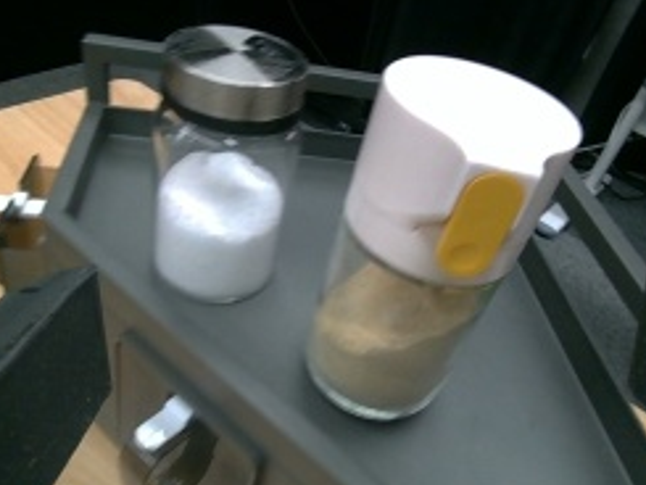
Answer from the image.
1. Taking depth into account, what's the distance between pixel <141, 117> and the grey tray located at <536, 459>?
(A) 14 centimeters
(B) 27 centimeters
B
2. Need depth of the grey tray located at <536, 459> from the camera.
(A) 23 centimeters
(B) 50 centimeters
A
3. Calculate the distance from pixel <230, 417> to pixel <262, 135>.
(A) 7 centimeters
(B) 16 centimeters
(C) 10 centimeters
C
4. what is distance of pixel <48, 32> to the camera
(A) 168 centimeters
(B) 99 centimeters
A
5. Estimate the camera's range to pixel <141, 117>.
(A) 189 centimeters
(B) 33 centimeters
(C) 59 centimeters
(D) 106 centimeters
B
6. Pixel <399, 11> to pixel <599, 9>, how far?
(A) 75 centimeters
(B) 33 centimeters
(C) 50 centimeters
A
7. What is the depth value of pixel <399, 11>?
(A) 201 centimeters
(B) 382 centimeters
A
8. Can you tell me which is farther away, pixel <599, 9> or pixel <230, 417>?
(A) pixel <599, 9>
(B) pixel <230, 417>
A
